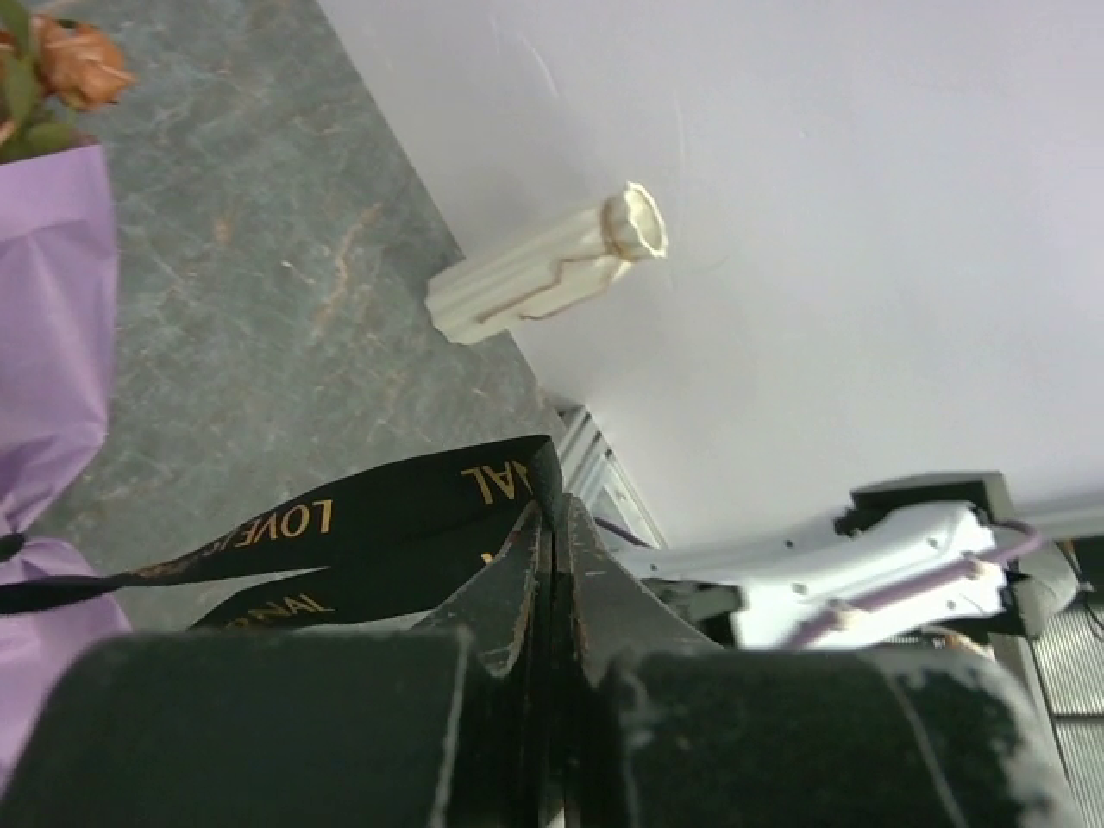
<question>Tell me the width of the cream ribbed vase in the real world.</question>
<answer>Roughly 7.6 centimetres.</answer>
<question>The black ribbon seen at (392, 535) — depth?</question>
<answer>It's 17.5 centimetres away.</answer>
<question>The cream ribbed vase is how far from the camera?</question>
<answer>Around 59.2 centimetres.</answer>
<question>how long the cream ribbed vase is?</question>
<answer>24.8 centimetres.</answer>
